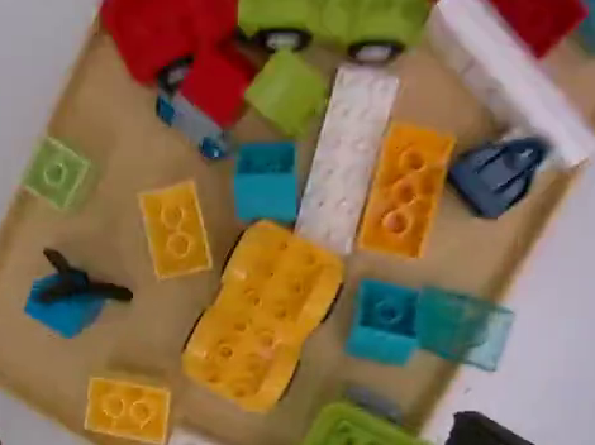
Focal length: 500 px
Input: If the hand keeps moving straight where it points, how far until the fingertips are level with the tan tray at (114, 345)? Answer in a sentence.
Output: The along-axis distance from the fingertips to the tan tray at (114, 345) works out to 18.2 cm.
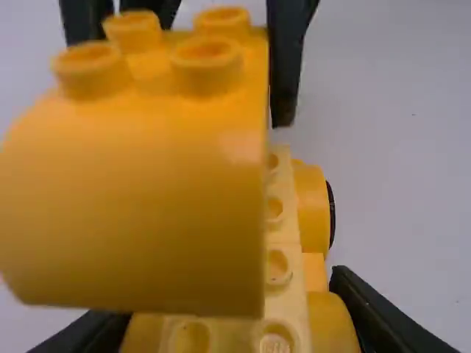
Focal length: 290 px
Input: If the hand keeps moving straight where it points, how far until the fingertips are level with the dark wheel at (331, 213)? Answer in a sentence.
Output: The along-axis distance from the fingertips to the dark wheel at (331, 213) works out to 1.0 cm.
